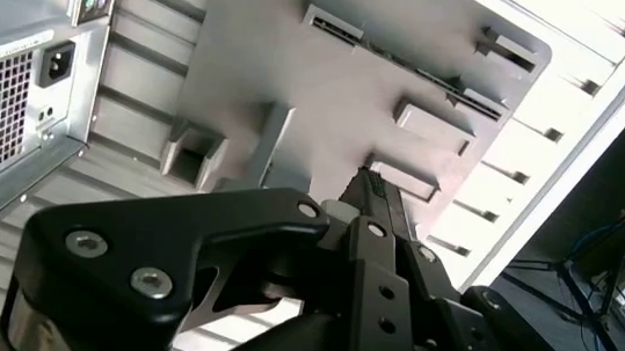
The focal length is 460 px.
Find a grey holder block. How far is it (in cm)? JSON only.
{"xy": [194, 152], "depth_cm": 34.0}
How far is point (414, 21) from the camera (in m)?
0.295
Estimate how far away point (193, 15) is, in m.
0.303
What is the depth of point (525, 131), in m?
0.339
